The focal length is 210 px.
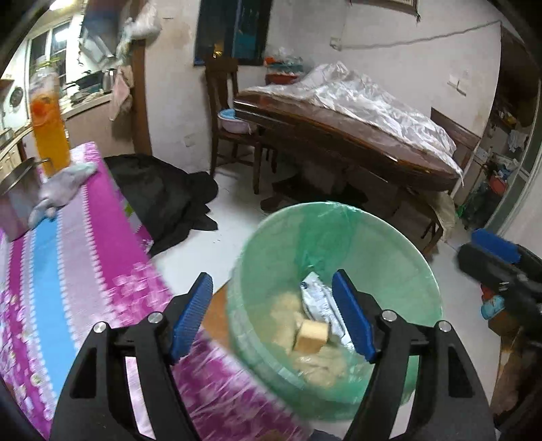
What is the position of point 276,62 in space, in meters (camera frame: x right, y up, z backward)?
(0.028, 1.383, -1.396)

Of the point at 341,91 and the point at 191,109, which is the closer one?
the point at 341,91

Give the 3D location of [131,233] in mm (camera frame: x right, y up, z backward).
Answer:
(-165, -11, -201)

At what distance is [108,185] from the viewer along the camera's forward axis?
25.7cm

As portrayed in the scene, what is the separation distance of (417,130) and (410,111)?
34.2cm

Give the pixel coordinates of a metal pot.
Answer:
(14,200)

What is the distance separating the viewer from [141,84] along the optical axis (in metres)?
0.85

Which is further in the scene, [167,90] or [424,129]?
[167,90]

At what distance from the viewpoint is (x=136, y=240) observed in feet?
0.64

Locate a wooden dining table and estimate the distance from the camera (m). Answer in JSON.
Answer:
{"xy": [356, 135], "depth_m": 0.499}

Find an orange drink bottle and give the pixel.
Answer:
[49, 132]

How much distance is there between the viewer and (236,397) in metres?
0.11

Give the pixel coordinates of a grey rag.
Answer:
(64,183)

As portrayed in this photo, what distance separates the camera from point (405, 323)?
0.208 ft

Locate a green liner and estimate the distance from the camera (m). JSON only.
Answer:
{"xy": [339, 220], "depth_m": 0.285}

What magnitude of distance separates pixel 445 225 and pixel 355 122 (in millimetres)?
791

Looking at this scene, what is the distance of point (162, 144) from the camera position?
122.5 cm

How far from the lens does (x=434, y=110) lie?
0.94 m

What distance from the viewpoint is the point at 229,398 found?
0.352ft

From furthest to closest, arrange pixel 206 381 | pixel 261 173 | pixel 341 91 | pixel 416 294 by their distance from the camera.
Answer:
1. pixel 261 173
2. pixel 341 91
3. pixel 416 294
4. pixel 206 381

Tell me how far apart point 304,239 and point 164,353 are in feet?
0.85

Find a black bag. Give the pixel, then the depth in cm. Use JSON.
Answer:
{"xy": [163, 193], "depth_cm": 107.6}

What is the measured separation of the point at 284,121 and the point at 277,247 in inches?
18.77
